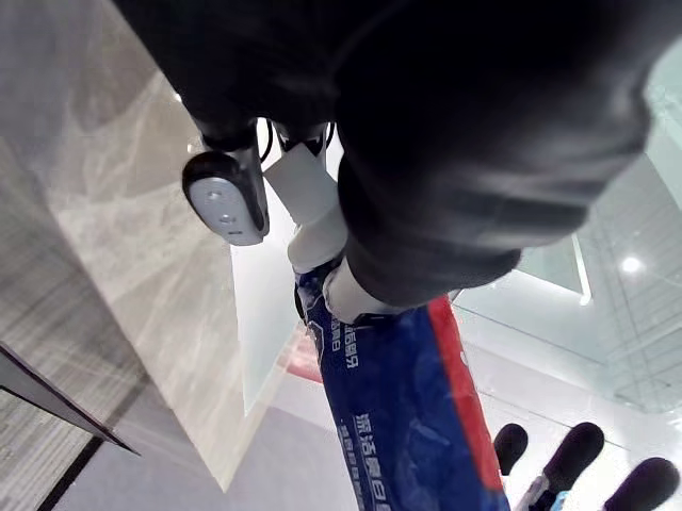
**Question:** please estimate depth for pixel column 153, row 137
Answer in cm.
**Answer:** 11.4 cm

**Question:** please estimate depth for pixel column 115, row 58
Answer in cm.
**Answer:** 8.9 cm

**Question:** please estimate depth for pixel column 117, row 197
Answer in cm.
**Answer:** 11.0 cm

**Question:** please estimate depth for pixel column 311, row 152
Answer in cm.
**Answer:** 11.3 cm

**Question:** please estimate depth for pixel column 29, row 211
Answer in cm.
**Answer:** 9.3 cm

